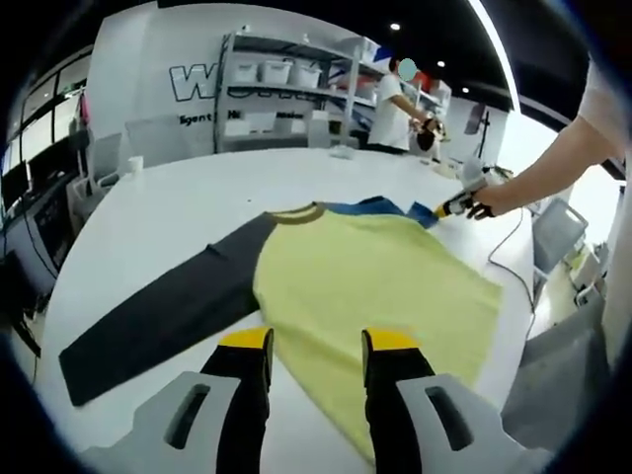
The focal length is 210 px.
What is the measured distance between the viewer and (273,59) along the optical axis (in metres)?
1.910

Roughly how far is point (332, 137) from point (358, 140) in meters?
0.426

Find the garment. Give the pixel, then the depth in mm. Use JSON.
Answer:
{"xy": [365, 276], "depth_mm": 294}

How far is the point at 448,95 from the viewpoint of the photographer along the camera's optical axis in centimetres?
356.1

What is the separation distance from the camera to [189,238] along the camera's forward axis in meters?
0.314

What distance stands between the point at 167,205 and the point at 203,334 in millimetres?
368

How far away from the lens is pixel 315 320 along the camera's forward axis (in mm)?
221

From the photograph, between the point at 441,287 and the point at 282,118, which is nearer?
the point at 441,287

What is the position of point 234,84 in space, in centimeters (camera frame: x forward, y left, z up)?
(144.6, 79.6, 141.5)

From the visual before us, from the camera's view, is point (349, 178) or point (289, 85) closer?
point (349, 178)

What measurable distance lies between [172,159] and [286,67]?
151.4cm

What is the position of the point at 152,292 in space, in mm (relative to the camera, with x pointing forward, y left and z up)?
(204, 221, -73)

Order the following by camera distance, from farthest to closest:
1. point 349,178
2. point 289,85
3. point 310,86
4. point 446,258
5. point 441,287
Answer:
point 310,86 → point 289,85 → point 349,178 → point 446,258 → point 441,287

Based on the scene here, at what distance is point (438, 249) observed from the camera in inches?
14.99

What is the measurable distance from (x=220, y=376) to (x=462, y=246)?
20.27 inches

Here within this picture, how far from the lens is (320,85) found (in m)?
2.433

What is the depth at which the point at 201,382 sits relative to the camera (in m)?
0.052

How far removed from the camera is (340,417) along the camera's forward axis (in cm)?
13.3
